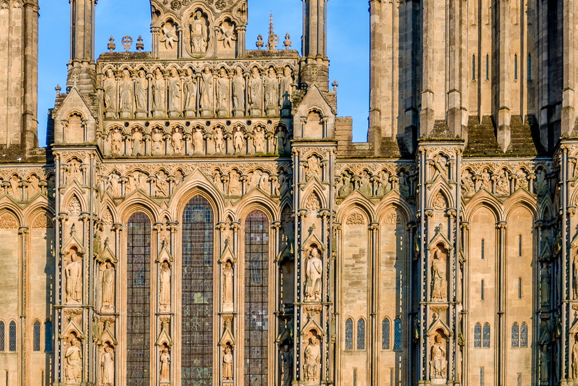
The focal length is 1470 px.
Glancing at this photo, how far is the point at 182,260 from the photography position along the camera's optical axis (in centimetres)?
5490

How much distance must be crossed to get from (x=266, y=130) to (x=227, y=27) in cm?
428

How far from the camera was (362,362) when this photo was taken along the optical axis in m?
53.7

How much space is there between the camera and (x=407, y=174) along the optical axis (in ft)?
179

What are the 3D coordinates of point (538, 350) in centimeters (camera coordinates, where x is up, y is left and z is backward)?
(-566, -897, -5312)

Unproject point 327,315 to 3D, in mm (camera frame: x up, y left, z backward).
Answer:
(-4342, -1359, -52418)

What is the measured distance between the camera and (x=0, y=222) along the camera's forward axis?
55245 mm

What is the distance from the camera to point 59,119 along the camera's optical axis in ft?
177

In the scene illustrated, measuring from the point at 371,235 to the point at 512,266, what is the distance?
5.27 meters

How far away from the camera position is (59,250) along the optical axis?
53.0 m

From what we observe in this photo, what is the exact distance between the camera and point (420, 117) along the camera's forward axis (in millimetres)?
54180

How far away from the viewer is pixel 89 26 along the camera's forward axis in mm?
56003

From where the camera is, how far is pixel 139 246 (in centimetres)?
5523

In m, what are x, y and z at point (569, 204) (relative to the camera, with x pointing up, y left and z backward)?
(-0.41, -9.97, -52.48)

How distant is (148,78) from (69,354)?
1092 centimetres

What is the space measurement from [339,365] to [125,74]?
44.6 ft

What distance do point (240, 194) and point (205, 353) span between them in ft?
19.8

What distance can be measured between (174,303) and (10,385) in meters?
6.76
